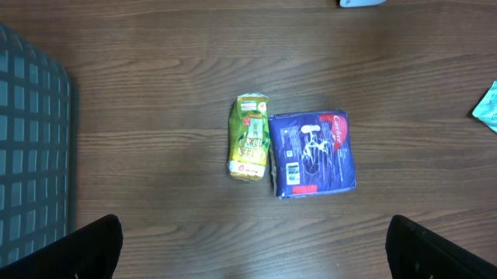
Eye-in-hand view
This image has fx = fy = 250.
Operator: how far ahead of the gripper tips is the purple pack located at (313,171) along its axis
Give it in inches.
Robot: 9.7 inches
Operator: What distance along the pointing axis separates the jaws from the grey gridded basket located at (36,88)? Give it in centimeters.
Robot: 24.8 centimeters
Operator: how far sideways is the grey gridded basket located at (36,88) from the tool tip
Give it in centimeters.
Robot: left 27.5 centimeters
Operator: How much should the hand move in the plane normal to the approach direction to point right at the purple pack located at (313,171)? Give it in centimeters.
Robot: right 9.6 centimeters and down 13.6 centimeters
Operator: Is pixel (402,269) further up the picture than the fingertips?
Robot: no
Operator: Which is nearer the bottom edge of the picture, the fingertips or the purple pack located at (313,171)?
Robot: the fingertips
